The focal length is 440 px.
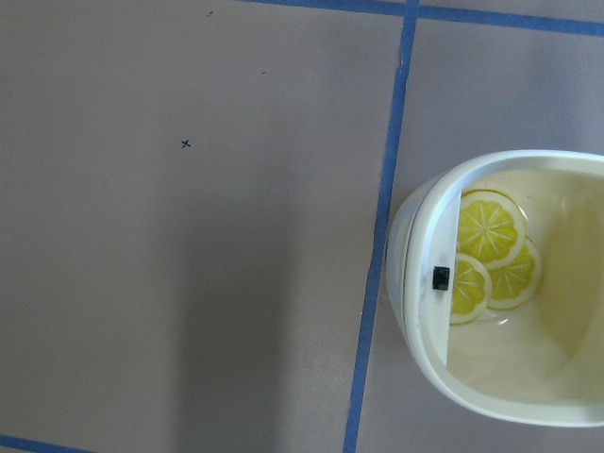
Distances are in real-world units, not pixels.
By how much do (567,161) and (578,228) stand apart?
0.11m

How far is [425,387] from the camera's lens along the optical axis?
1.150 feet

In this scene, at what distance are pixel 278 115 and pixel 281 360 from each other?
200 mm

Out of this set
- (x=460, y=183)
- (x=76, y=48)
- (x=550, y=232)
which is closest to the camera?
(x=460, y=183)

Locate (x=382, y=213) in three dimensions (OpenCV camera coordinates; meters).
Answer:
(0.063, -0.009, 0.349)

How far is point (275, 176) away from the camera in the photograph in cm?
35.4

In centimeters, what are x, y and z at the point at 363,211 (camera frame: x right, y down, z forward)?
(4.8, -1.1, 34.9)

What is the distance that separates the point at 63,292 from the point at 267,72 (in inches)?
9.92

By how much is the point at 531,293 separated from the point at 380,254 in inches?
4.69

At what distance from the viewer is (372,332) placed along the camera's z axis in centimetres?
35.3

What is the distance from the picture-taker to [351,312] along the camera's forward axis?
353mm

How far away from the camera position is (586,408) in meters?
0.22

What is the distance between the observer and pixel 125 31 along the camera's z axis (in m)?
0.36

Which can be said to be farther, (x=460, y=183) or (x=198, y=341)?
(x=198, y=341)

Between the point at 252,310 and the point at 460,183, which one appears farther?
the point at 252,310

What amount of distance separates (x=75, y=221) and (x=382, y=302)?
26.4 centimetres

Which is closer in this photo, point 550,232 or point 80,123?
point 550,232

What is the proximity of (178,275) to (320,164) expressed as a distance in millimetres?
148

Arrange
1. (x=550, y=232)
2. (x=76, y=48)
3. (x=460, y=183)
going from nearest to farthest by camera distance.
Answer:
(x=460, y=183)
(x=550, y=232)
(x=76, y=48)

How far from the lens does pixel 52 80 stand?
365mm

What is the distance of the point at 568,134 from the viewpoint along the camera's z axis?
33.6 centimetres

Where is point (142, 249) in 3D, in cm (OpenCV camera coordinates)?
(-13.4, 2.1, 36.4)

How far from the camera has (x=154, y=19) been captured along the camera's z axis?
0.36 metres
